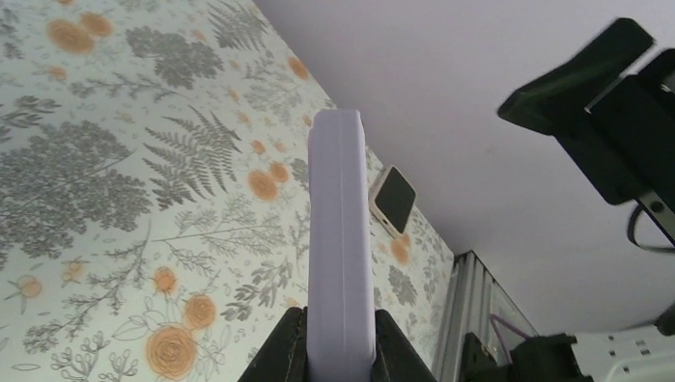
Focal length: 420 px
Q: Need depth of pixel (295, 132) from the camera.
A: 58.7 cm
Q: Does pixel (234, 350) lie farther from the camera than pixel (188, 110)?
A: no
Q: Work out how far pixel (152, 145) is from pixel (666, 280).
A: 83.8 cm
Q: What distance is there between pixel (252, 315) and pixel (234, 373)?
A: 5.4 cm
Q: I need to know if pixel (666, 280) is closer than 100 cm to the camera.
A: yes
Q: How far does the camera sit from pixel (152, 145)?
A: 39.5 cm
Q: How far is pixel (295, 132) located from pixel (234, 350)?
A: 32.1 cm
